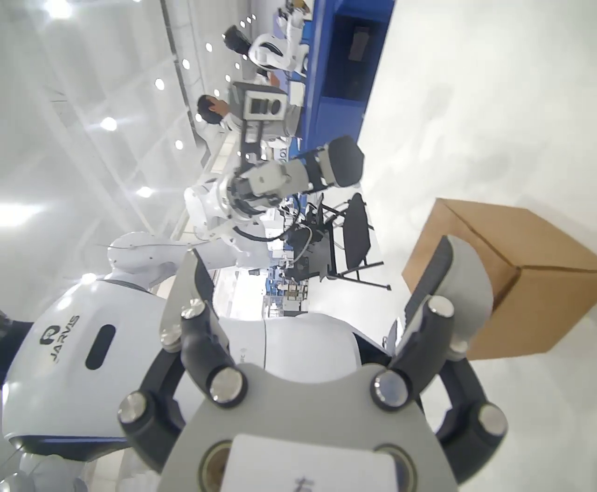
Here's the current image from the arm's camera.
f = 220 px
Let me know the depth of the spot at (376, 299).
1897 mm from the camera.
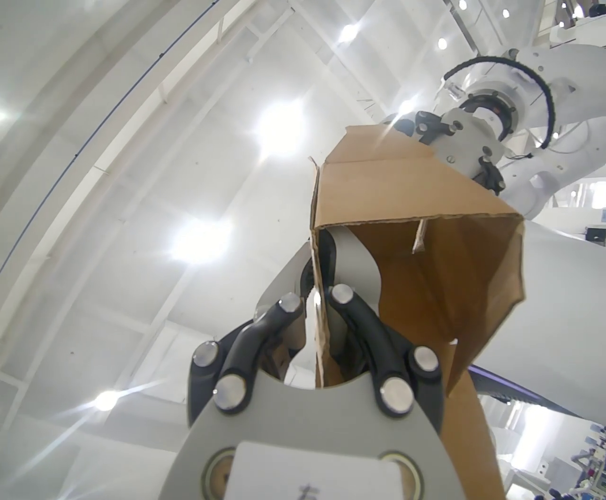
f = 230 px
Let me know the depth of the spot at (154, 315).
3970 mm from the camera.
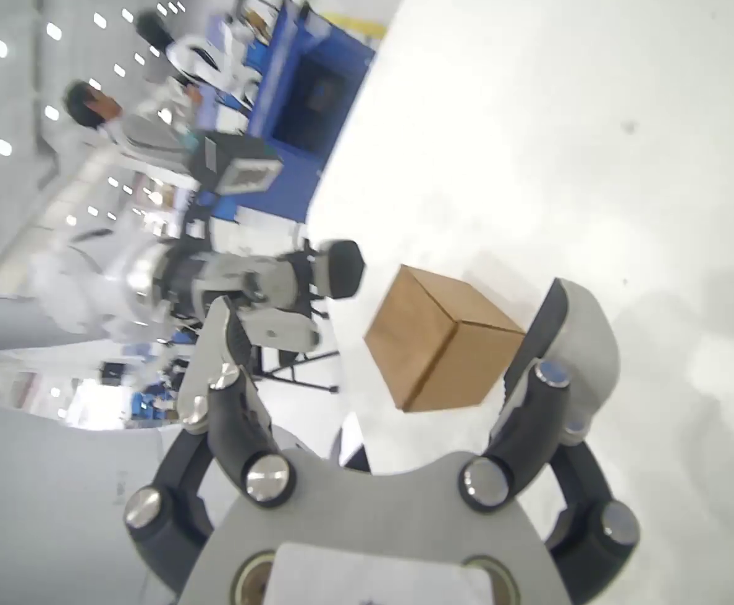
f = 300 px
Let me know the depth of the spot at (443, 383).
212 mm from the camera.
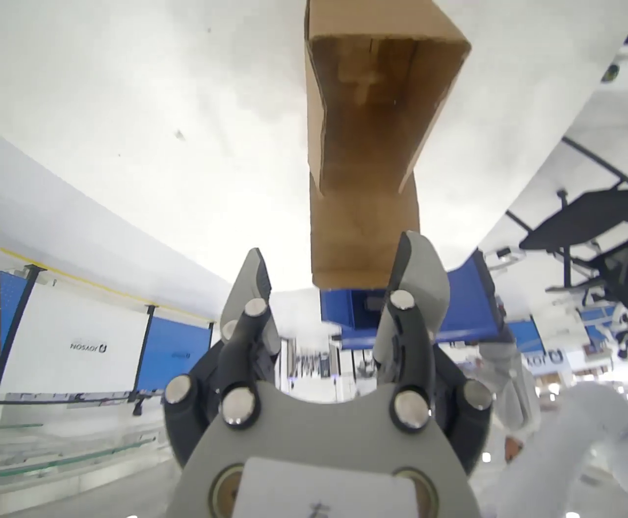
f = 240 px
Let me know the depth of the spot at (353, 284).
158 mm from the camera.
